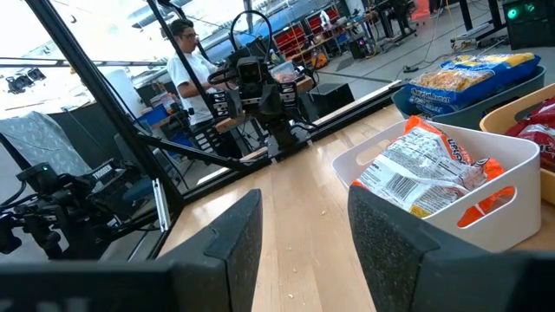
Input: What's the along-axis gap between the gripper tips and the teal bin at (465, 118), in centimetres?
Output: 27.4 centimetres
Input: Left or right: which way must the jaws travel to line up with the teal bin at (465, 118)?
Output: right
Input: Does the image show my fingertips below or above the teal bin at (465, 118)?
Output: below
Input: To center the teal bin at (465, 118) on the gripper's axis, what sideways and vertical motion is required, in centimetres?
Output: right 24.4 centimetres, then down 2.8 centimetres
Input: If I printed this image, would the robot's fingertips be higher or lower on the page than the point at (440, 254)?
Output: higher
